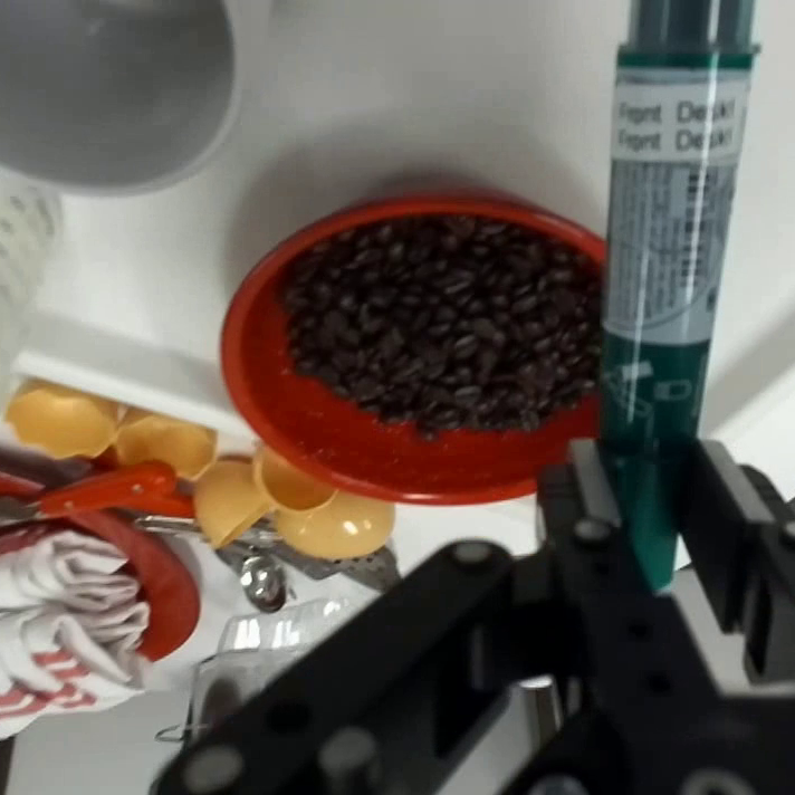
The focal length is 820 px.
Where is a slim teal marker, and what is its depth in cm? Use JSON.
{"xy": [688, 54], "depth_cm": 12.2}
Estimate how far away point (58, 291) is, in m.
0.33
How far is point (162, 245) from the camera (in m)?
0.31
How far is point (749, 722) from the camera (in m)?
0.09
